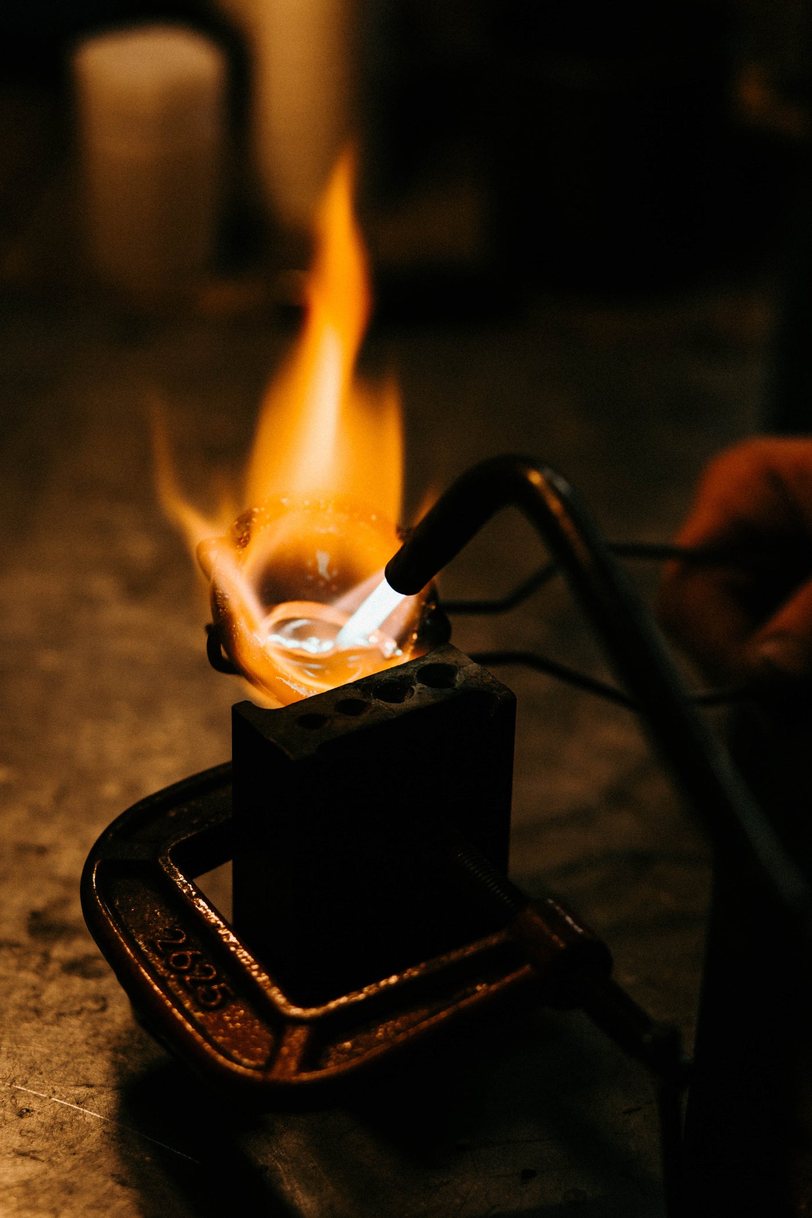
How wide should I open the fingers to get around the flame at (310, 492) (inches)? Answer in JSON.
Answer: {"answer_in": 2.2}
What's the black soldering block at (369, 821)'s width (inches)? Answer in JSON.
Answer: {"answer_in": 2.5}
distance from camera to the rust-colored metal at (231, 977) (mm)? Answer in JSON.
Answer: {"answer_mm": 383}
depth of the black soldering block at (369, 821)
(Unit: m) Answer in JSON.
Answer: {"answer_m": 0.371}
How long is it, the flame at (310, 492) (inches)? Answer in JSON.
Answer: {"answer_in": 5.0}
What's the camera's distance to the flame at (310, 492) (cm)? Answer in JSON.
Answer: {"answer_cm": 41.9}
